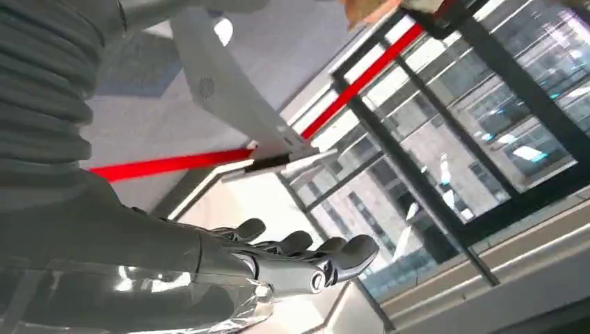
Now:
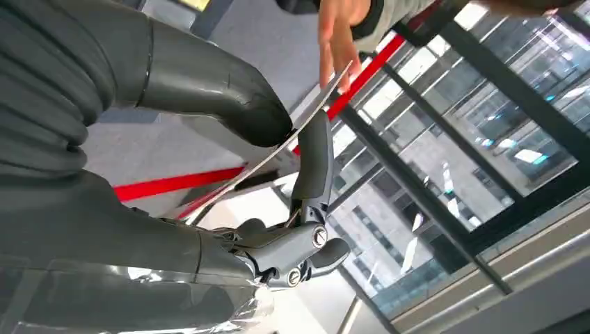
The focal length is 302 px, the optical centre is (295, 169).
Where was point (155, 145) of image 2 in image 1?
[158, 120]
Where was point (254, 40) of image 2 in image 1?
[264, 19]
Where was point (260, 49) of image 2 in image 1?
[269, 28]
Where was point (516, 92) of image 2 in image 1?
[521, 88]
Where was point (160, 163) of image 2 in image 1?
[161, 139]
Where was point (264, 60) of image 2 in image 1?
[271, 40]
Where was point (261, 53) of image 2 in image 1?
[270, 33]
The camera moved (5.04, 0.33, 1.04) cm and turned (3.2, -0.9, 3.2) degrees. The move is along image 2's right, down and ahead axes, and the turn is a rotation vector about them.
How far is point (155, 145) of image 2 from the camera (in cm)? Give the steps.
Match in image 1: (158, 120)
Lens distortion: small
Without the rotation = (158, 120) rotated by (-3.2, 0.9, -3.2) degrees = (163, 145)
Parallax in x = 163 − 155 = 8 px, too small to triangulate
Depth by eye ≈ 219.8 cm
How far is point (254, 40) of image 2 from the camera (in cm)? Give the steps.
Match in image 1: (264, 19)
Lens distortion: small
Without the rotation = (264, 19) rotated by (-3.2, 0.9, -3.2) degrees = (262, 41)
Parallax in x = 262 − 254 = 8 px, too small to triangulate
Depth by eye ≈ 202.7 cm
